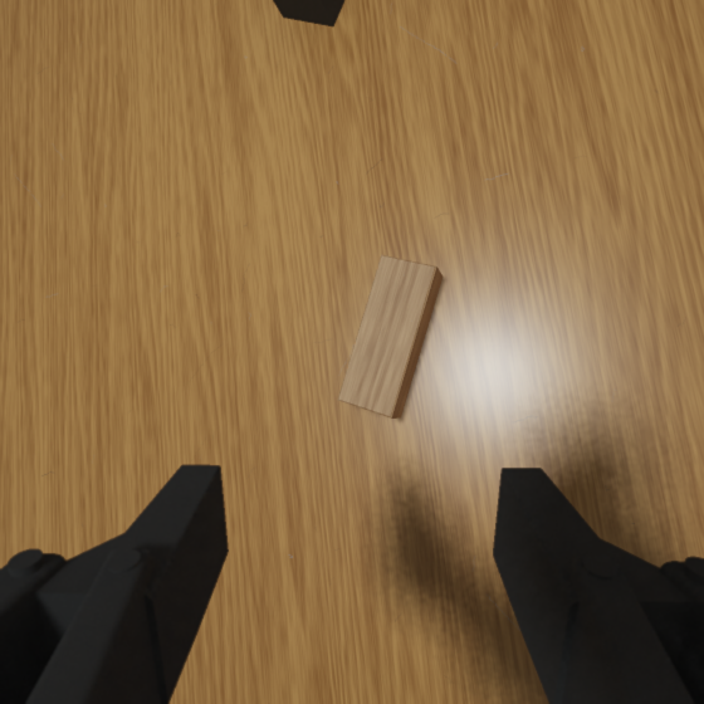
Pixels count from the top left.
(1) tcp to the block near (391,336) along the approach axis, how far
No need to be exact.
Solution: 15 cm
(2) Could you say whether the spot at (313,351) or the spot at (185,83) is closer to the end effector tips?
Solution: the spot at (313,351)
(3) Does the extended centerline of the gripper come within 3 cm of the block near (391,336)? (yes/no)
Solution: yes
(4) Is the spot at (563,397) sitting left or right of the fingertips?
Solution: right
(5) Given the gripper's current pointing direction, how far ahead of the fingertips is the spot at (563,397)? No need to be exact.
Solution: 13 cm
